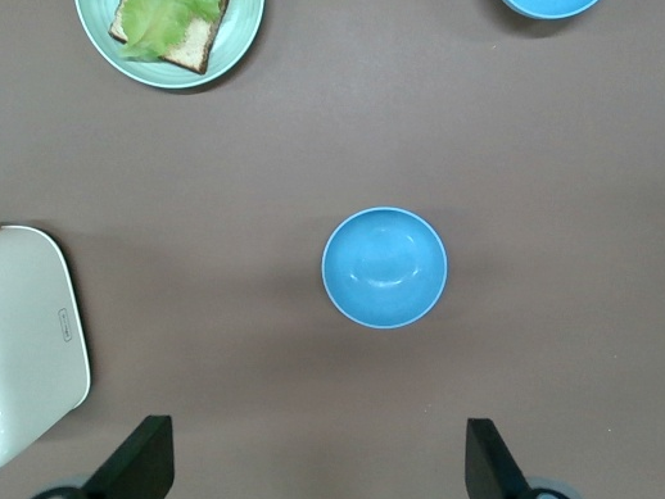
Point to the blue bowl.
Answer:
[384,268]

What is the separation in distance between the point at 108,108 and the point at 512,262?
495 mm

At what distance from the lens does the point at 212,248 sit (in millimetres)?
590

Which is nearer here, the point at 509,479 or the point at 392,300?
the point at 509,479

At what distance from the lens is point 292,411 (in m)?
0.625

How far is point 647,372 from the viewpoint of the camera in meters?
0.592

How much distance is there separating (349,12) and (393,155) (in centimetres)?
16.2

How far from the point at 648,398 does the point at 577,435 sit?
0.099 metres

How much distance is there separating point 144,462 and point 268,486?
57.2cm

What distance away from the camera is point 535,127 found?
54.5 centimetres

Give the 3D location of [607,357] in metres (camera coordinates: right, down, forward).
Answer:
(0.336, 0.131, 0.591)

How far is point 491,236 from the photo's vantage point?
57.1 centimetres

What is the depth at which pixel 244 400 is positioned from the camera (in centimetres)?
62.5

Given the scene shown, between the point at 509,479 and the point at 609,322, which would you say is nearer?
the point at 509,479

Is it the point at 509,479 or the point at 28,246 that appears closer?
the point at 509,479

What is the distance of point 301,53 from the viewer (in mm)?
544

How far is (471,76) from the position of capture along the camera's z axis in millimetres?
538

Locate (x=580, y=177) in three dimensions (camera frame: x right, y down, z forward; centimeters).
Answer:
(28.3, -8.2, 55.2)
